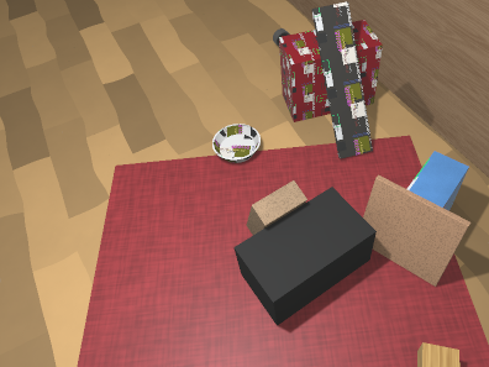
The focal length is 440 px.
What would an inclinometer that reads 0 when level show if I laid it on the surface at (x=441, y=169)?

Approx. 0°.

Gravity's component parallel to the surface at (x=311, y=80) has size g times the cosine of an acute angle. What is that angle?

Approx. 0°.

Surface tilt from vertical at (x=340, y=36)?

Approx. 39°.

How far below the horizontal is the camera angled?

Approx. 52°.

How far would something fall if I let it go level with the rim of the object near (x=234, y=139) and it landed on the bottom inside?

Approx. 0.013 m.

